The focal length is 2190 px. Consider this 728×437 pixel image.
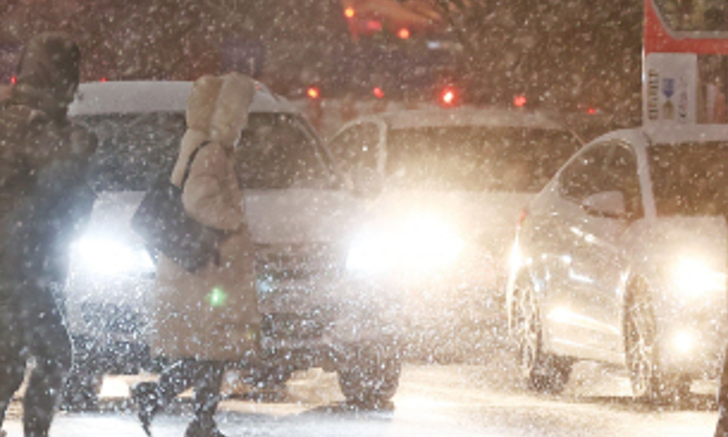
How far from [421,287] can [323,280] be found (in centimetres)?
506

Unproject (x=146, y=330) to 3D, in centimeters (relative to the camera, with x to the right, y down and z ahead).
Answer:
(-108, 56, 1085)

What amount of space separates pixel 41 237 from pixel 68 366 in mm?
521

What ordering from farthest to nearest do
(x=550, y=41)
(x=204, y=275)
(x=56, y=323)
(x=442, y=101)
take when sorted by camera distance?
(x=550, y=41), (x=442, y=101), (x=204, y=275), (x=56, y=323)

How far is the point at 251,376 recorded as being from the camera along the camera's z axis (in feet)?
36.5

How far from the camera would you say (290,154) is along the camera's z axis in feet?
41.1

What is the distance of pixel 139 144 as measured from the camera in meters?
12.1

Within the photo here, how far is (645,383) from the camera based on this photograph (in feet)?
38.8

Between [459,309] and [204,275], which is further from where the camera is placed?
[459,309]

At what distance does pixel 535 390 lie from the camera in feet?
43.3

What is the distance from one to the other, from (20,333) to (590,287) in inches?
204

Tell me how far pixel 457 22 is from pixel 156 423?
2042 inches

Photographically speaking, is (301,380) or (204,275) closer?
(204,275)

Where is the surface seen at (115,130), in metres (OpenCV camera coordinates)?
(-1.39, -0.50, 12.24)

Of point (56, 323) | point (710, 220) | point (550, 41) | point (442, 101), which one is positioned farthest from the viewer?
point (550, 41)

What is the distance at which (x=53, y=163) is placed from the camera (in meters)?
7.91

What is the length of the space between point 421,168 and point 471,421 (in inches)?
226

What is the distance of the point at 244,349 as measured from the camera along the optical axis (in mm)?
9487

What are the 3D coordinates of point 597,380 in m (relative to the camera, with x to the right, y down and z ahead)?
(1.48, 1.03, 13.96)

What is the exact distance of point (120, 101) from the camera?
41.2 feet

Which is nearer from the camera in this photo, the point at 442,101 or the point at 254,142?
the point at 254,142

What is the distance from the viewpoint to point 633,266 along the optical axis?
11.9 metres

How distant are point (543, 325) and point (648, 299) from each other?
5.19 ft
